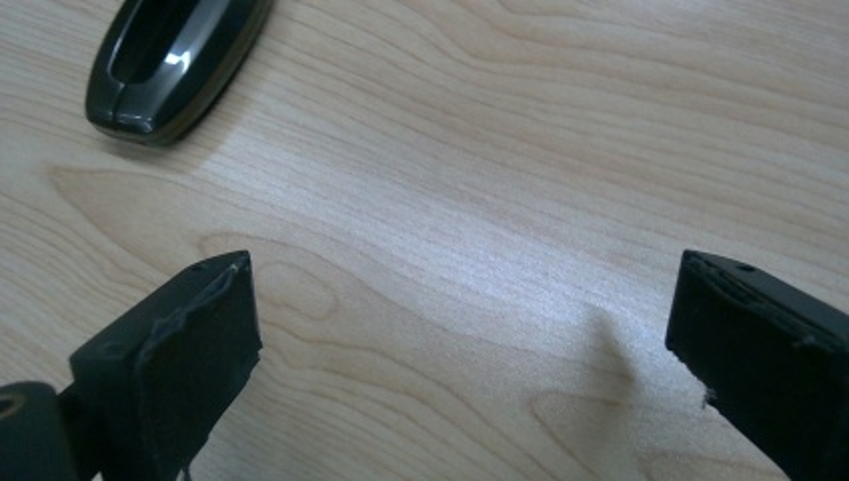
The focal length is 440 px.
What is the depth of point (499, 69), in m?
0.145
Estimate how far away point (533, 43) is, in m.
0.149
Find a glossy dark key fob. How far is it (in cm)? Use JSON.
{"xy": [179, 43], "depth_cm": 13.0}
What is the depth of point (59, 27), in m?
0.158
